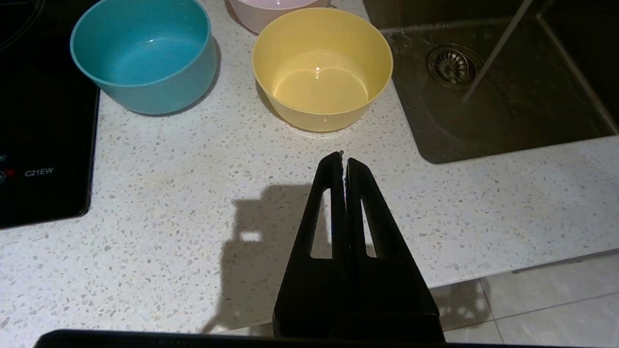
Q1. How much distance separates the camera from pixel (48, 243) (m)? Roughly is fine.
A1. 0.26

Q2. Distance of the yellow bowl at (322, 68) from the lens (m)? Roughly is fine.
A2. 0.34

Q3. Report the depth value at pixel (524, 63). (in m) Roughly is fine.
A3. 0.36

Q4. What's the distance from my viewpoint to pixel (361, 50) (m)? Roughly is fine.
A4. 0.32

